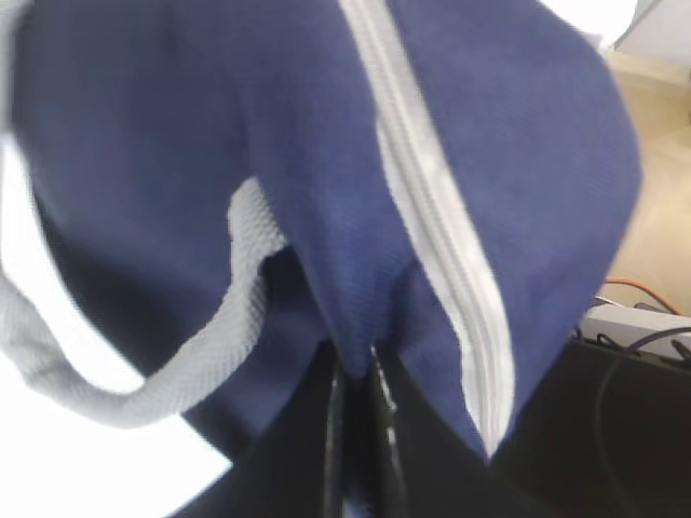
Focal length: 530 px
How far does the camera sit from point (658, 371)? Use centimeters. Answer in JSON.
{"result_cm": 62.8}
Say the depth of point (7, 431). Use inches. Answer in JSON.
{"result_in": 11.8}
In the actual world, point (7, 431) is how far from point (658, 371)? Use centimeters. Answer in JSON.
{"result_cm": 64.6}
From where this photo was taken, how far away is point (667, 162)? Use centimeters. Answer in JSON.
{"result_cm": 117.4}
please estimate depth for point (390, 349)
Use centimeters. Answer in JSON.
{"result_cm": 11.1}
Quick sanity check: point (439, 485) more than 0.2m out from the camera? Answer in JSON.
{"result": false}
